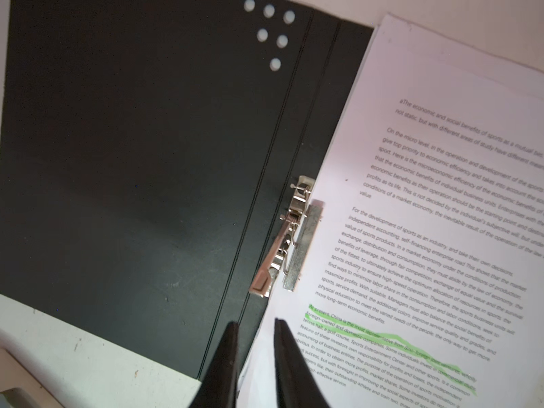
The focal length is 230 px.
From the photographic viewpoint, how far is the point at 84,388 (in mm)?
231

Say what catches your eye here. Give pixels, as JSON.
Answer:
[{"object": "shiny metal clip", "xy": [288, 240]}]

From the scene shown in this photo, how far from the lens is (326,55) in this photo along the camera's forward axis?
170 mm

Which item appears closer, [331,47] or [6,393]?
[331,47]

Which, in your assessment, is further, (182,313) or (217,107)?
(182,313)

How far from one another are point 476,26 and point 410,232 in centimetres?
13.6

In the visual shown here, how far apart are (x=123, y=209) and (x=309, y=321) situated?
0.189 metres

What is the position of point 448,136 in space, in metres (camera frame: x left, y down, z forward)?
(-0.126, -0.045, 0.176)

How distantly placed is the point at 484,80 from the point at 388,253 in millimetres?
129

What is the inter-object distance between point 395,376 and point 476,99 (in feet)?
0.700

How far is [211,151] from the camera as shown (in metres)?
0.184

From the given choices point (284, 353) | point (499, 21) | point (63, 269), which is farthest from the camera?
point (63, 269)

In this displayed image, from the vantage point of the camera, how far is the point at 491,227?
0.606 feet

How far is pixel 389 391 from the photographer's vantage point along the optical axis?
210 millimetres

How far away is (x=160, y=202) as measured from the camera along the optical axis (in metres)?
0.192

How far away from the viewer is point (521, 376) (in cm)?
20.2

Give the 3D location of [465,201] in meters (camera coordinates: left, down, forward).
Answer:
(-0.142, -0.002, 0.182)

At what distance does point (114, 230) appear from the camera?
0.652 ft
